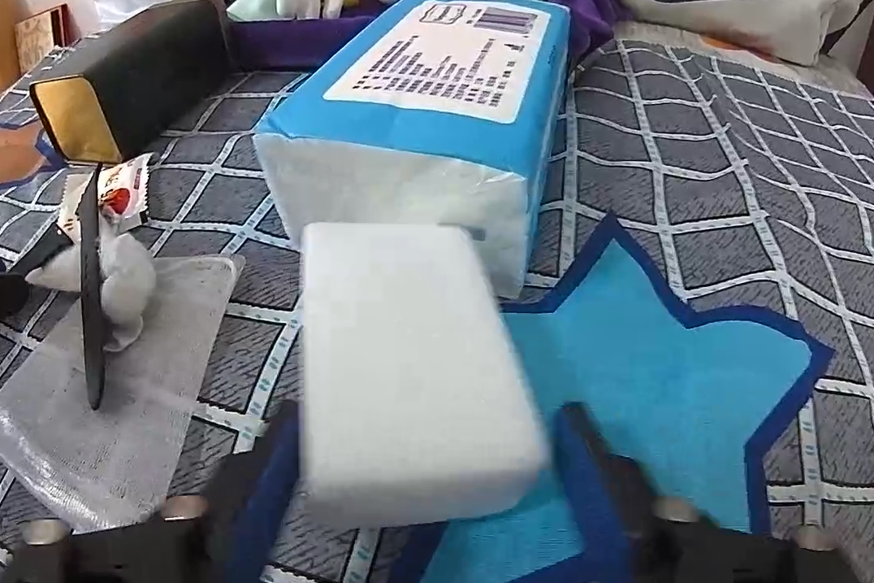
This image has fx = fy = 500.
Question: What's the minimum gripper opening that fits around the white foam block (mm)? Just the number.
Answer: 49

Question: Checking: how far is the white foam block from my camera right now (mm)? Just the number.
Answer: 100

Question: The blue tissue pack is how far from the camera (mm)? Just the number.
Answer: 144

